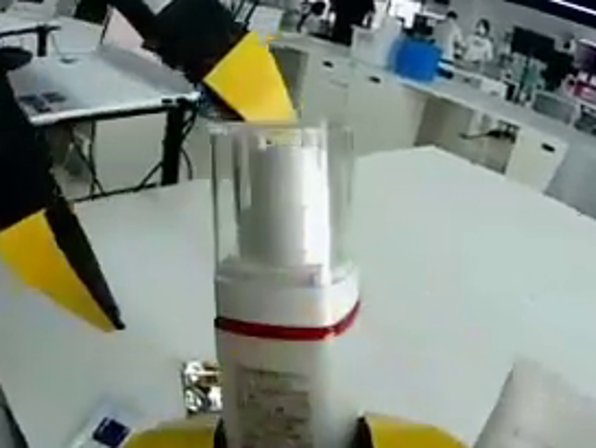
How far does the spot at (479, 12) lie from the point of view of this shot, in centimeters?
Approximately 505.3 cm.

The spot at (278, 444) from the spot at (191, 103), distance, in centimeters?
Approximately 61.8 cm.

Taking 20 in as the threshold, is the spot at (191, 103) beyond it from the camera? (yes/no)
Yes.

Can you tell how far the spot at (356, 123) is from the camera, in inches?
Approximately 116.4 in.

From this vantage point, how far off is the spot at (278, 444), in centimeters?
Approximately 9.1 cm.

